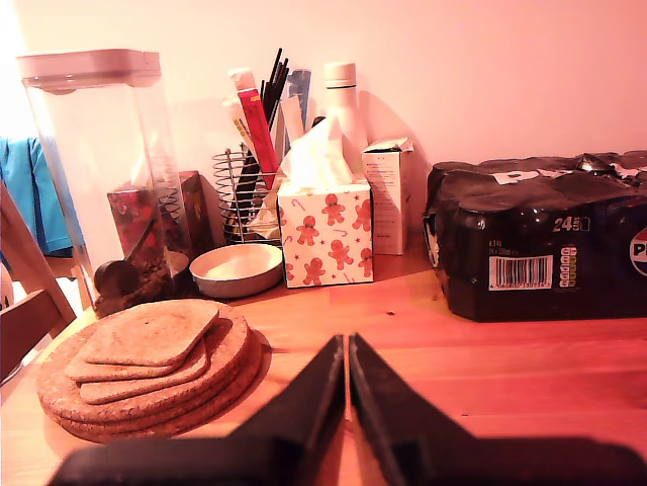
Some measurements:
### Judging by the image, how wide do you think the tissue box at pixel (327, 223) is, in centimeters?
11.1

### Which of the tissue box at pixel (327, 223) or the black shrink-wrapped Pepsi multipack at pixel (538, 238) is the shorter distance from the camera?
black shrink-wrapped Pepsi multipack

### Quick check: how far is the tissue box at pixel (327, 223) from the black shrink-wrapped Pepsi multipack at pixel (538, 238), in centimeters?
23.5

